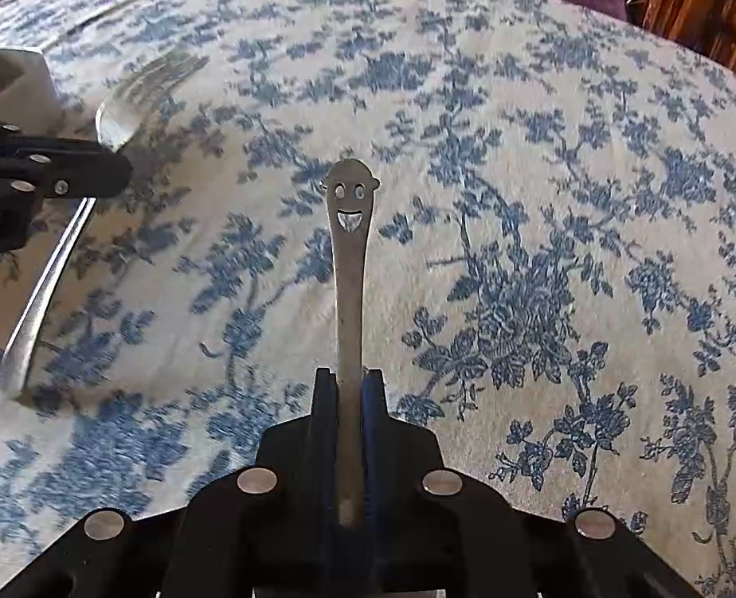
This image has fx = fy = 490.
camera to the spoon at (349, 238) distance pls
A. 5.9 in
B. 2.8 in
A
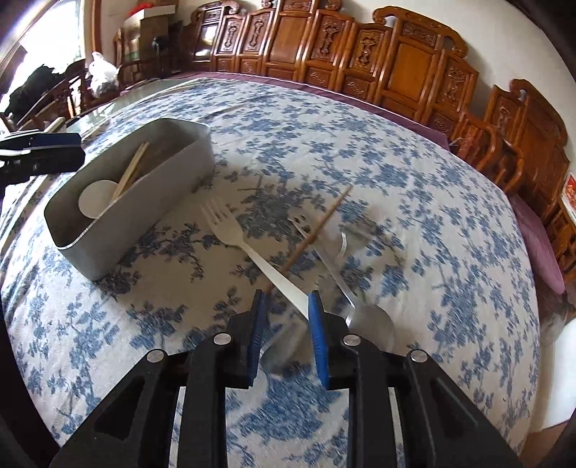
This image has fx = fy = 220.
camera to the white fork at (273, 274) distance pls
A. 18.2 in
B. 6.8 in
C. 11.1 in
B
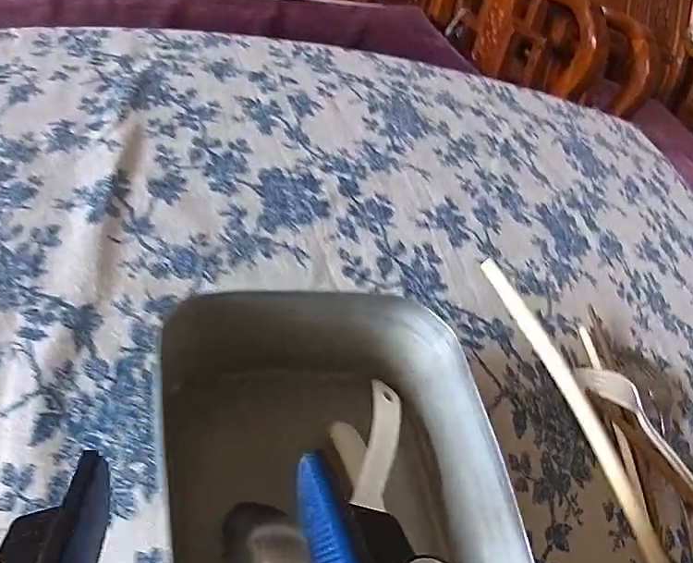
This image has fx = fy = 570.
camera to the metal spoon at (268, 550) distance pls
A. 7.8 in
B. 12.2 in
A
